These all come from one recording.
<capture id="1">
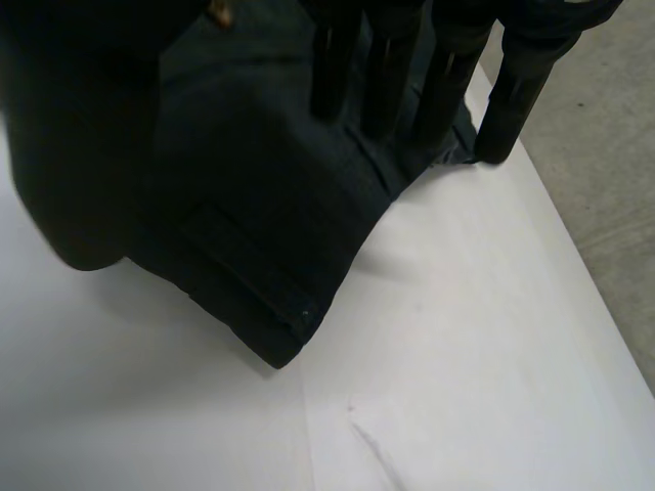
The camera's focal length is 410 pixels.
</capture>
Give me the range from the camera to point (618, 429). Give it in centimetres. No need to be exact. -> That's 35 centimeters.
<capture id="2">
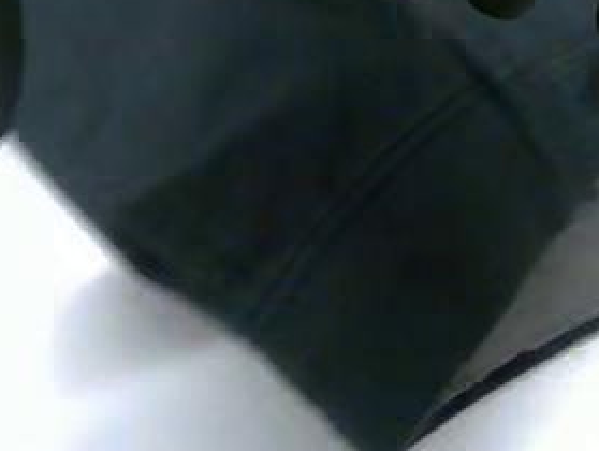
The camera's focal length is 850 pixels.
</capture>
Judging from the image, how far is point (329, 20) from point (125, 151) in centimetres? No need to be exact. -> Best guess: 8 centimeters.
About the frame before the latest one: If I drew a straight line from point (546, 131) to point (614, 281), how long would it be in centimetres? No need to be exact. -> 27 centimeters
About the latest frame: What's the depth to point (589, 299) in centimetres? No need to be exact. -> Roughly 27 centimeters.
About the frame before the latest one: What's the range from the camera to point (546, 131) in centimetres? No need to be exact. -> Somewhere near 66 centimeters.
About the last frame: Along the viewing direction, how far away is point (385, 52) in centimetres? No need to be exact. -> The camera is 29 centimeters from point (385, 52).
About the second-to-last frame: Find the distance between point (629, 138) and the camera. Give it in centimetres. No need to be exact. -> Roughly 56 centimeters.
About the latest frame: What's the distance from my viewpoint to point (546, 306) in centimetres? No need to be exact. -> The depth is 27 centimeters.
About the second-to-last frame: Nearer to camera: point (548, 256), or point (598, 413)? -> Point (598, 413).
